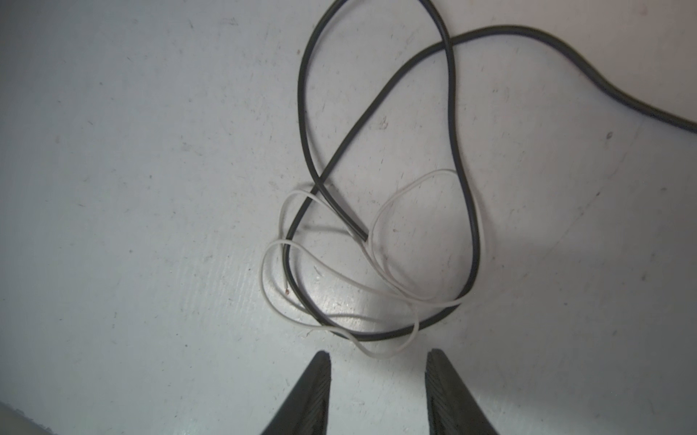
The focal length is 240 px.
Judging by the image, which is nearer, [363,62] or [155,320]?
[363,62]

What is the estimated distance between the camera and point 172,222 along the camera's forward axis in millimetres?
143

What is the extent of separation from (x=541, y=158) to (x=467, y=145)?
30 mm

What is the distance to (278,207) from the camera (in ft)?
0.426

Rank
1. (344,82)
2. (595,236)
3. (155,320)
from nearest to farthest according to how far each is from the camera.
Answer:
(595,236) < (344,82) < (155,320)

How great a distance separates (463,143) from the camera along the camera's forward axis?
11.1cm

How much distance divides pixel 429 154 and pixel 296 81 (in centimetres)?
7.8

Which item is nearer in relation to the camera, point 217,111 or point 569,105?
point 569,105

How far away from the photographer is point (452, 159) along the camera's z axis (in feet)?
0.367

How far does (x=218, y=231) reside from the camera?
0.137 metres

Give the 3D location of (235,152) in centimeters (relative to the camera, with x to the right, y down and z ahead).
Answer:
(-7.4, -3.6, 13.4)

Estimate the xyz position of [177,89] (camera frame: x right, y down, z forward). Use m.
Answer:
(-0.110, -0.072, 0.140)

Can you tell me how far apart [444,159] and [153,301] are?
0.184 meters

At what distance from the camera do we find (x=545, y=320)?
10.3 centimetres

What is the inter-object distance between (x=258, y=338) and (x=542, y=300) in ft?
0.463

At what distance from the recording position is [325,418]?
8.7 cm

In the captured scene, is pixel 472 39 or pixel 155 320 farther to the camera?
pixel 155 320

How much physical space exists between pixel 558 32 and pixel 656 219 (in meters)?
0.081

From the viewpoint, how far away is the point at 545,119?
0.340 ft

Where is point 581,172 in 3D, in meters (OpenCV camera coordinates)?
(0.087, -0.020, 0.101)

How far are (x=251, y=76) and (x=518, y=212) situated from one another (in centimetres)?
14.9

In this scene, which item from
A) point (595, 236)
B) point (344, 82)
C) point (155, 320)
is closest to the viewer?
point (595, 236)

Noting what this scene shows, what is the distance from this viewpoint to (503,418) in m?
0.106
